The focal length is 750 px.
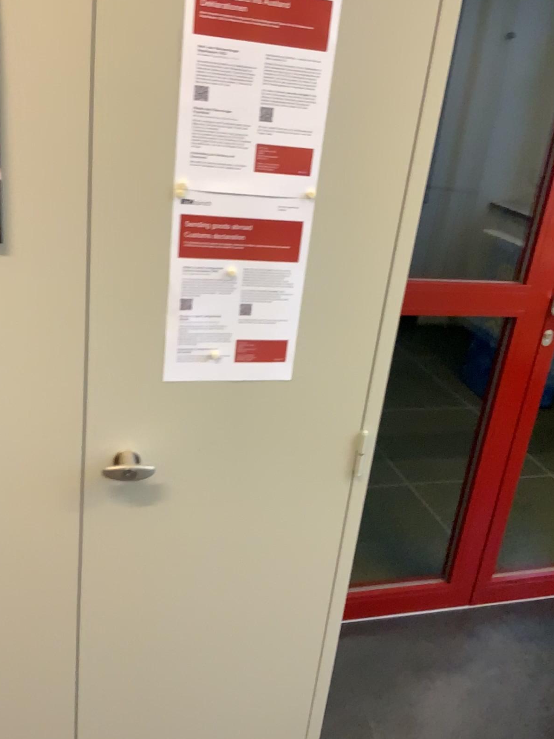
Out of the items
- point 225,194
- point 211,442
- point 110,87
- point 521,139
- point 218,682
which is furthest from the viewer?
point 521,139

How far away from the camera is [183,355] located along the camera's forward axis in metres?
1.16

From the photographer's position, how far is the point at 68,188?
39.6 inches

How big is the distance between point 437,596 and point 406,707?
423 millimetres

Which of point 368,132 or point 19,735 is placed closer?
point 368,132

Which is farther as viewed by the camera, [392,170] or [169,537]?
[169,537]

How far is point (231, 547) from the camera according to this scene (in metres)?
1.33

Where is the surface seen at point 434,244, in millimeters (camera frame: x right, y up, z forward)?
(979, 781, 4618)

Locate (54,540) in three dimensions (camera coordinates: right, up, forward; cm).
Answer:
(-36, -28, 123)

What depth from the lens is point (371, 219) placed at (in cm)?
115

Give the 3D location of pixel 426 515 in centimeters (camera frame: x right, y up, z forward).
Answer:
(59, -57, 293)

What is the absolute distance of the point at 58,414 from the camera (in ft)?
3.73

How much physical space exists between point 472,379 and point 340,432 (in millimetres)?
3181

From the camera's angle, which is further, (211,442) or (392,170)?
(211,442)

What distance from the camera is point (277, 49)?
1.00 m

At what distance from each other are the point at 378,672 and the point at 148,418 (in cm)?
133

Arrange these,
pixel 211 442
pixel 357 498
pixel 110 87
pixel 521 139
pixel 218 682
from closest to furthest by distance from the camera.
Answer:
pixel 110 87 < pixel 211 442 < pixel 357 498 < pixel 218 682 < pixel 521 139

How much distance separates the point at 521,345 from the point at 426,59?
1198mm

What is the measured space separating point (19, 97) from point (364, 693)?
69.1 inches

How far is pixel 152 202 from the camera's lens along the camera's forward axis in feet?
3.42

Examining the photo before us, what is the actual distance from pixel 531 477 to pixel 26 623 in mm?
2622

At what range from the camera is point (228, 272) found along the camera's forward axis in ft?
3.67

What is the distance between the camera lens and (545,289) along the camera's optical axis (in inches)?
80.0
